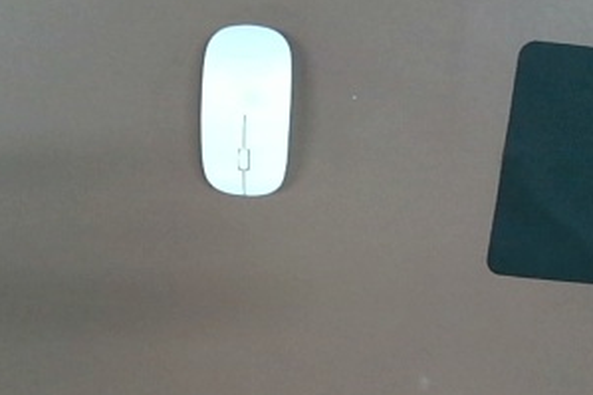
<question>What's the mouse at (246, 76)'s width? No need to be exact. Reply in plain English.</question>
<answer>To grasp the mouse at (246, 76), the gripper must open about 6cm.</answer>
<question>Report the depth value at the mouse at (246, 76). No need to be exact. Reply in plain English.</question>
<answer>The depth at the mouse at (246, 76) is 50cm.</answer>
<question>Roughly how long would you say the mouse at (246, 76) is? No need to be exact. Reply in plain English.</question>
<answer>Tip to tip, the mouse at (246, 76) measures about 11cm.</answer>
